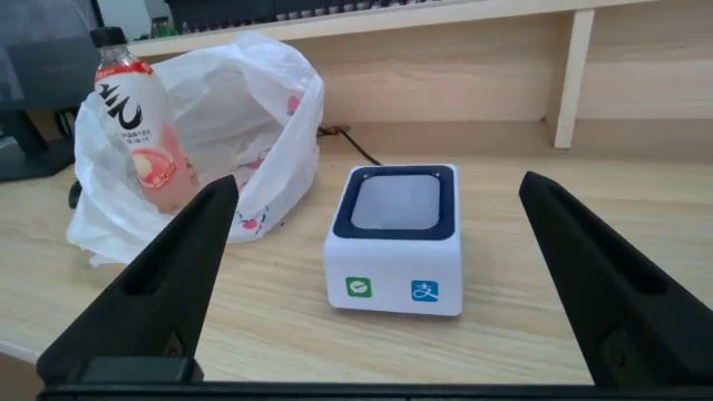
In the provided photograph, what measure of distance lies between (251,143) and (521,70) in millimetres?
427

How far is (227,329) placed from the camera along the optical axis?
11.42 inches

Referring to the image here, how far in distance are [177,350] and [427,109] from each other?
570 millimetres

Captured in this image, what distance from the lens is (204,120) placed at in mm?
570

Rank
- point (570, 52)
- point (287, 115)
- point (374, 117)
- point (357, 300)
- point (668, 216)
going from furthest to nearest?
point (374, 117), point (287, 115), point (570, 52), point (668, 216), point (357, 300)

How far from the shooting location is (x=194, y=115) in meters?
0.556

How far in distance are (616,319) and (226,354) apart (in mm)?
262

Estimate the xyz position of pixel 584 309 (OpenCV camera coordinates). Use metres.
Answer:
(0.055, 0.026, 0.087)

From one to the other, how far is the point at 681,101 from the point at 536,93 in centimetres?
16.6

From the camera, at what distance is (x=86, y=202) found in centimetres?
39.4

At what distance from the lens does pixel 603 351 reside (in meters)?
0.080

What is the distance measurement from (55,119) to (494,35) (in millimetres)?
857

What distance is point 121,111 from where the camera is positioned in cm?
39.4

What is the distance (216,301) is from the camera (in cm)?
31.7

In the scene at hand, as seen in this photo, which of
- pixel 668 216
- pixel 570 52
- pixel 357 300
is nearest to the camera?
pixel 357 300

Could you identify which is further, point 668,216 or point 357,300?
point 668,216

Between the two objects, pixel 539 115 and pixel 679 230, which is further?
pixel 539 115

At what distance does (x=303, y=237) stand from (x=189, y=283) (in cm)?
28.9

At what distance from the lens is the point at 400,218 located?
269mm

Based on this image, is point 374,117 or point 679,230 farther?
point 374,117

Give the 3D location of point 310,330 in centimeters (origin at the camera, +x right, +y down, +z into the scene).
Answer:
(-3.4, 9.9, 27.7)

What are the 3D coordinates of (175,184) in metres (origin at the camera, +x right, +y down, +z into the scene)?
(-0.221, -0.020, 0.447)

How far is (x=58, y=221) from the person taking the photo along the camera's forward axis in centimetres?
49.5
